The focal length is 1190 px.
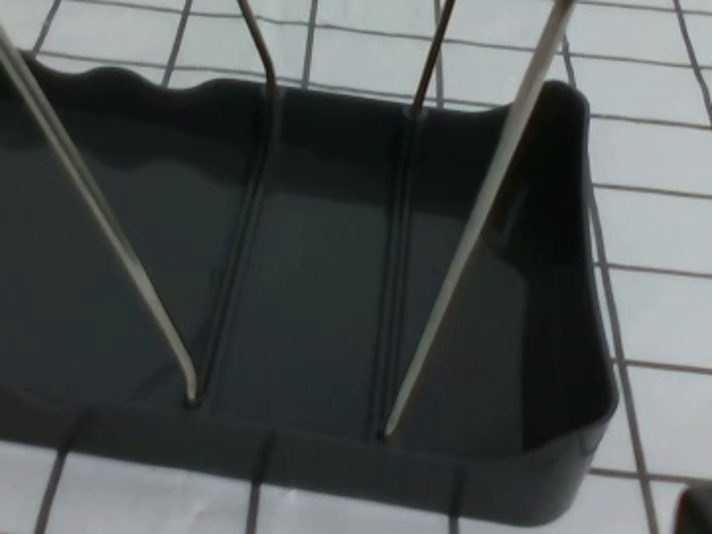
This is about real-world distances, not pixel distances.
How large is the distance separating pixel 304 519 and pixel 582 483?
7.5 cm

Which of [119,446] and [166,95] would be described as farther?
[166,95]

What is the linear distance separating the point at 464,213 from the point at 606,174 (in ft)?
0.199

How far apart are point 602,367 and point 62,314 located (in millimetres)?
148

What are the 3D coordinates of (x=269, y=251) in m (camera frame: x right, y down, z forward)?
(-0.026, -0.005, 0.362)

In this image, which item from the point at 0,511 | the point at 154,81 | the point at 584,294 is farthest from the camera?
the point at 154,81

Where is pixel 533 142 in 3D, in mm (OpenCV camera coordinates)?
(56, -40, 386)

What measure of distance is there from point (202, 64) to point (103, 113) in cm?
5.5

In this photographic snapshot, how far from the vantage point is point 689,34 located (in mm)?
487

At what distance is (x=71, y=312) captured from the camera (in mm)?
334

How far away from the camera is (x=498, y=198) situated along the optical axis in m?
0.388

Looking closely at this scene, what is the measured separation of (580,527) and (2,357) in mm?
158

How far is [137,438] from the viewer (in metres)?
0.294

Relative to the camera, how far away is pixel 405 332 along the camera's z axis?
0.346 m

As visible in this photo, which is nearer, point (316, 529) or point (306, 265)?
point (316, 529)

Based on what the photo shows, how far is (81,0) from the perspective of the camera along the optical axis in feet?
1.479

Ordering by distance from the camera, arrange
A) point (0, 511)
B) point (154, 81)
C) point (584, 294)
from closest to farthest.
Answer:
1. point (0, 511)
2. point (584, 294)
3. point (154, 81)

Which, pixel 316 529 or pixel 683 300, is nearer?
pixel 316 529

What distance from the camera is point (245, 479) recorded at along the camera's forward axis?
301mm

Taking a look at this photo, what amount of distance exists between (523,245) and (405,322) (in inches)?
2.07

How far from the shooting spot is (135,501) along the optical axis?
29.4 cm

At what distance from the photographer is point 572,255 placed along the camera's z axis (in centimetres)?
35.6

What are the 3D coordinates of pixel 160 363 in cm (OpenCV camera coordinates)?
(-5.3, 2.7, 32.5)
